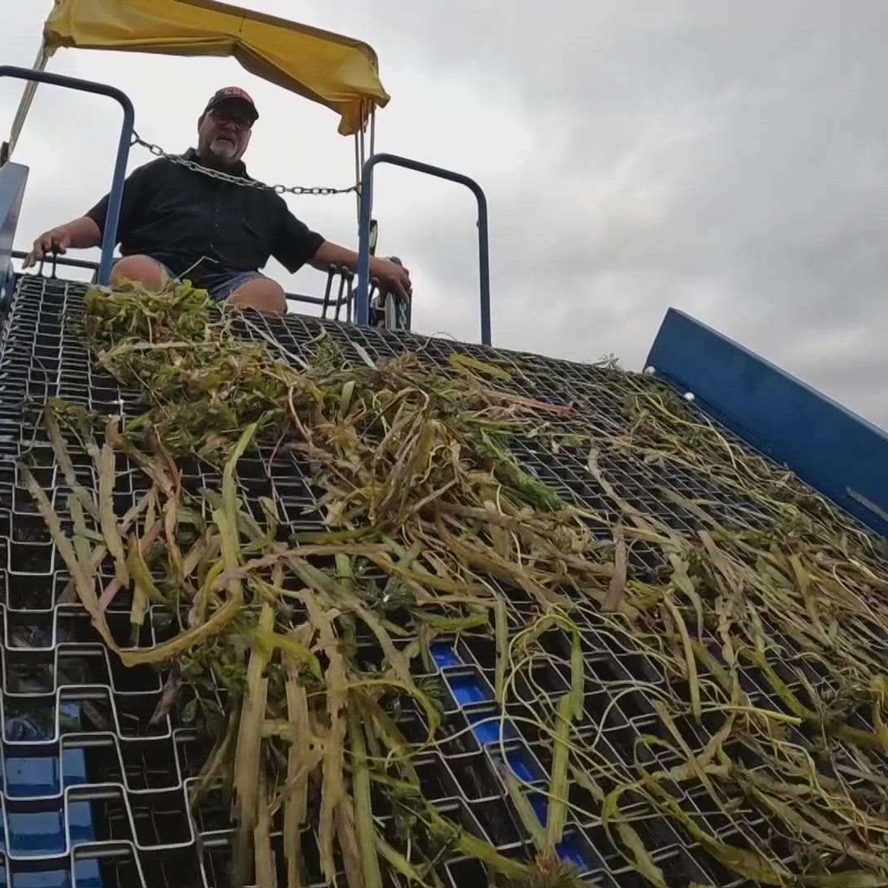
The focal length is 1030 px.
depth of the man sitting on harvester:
11 ft
